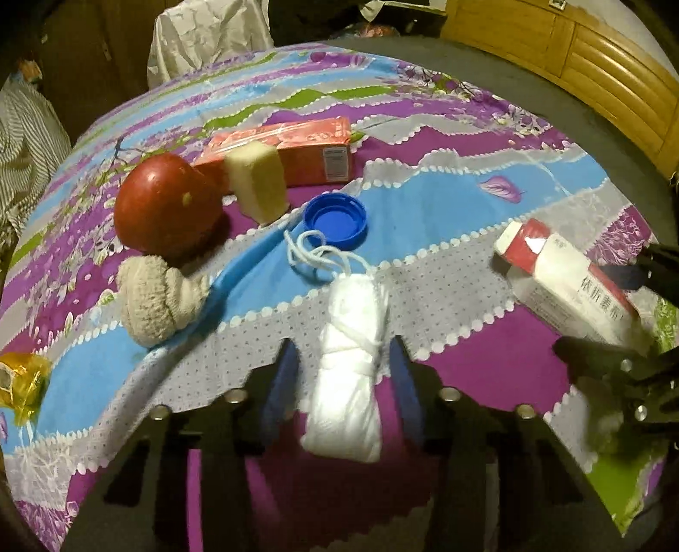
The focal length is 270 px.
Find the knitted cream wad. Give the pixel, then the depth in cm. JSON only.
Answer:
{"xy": [156, 294], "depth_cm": 10.2}

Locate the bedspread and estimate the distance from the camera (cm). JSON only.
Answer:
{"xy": [449, 203], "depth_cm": 17.4}

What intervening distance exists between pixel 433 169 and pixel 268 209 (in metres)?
0.13

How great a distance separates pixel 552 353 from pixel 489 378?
1.87 inches

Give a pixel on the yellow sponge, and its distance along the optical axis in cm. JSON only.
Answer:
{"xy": [259, 181], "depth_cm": 15.6}

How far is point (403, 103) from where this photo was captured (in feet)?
1.00

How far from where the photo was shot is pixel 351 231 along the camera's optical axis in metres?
0.16

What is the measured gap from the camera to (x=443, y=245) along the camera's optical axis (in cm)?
15.4

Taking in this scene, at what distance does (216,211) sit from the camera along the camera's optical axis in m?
0.15

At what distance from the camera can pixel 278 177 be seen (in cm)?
16.5

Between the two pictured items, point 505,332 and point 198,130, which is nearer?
point 505,332

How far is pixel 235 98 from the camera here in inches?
13.32

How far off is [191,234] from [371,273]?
0.11m

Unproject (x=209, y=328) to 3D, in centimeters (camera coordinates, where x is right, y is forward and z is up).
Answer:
(-6.9, 12.7, -2.7)

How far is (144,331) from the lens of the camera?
10.0 centimetres

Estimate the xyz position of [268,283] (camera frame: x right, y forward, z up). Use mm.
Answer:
(-39, 143, -4)

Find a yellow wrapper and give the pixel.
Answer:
[17,380]

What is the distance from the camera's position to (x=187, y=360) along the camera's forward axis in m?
0.12

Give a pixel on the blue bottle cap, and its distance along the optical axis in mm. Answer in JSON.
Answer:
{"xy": [336, 221], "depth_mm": 167}

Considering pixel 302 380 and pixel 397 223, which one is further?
pixel 397 223

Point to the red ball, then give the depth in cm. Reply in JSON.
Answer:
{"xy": [169, 207], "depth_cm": 12.3}

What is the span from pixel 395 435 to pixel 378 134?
252 mm

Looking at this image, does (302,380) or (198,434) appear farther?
(302,380)
